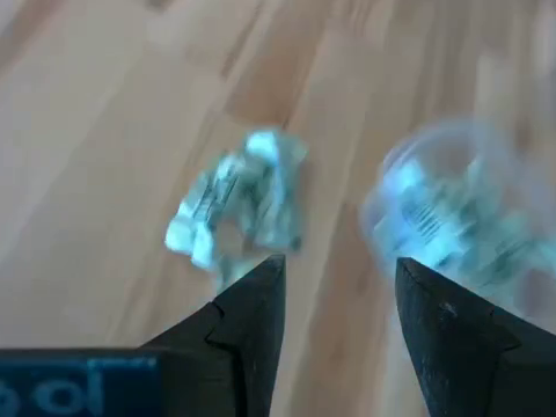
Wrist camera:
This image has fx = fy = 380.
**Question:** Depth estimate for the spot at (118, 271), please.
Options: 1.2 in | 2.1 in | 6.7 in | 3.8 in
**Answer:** 6.7 in

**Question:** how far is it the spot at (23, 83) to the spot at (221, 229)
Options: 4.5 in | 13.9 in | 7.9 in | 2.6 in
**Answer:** 4.5 in

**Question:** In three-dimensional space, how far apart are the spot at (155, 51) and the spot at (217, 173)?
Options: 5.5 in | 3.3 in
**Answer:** 3.3 in

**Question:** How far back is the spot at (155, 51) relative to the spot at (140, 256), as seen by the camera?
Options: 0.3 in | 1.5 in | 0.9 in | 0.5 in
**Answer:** 1.5 in

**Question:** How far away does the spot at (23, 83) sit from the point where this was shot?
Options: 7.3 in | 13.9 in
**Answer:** 7.3 in

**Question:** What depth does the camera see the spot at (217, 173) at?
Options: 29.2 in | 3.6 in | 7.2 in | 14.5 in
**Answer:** 7.2 in

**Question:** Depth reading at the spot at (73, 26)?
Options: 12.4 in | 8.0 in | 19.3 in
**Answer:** 8.0 in

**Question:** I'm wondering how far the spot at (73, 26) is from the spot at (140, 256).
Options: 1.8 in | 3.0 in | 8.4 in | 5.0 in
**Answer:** 5.0 in

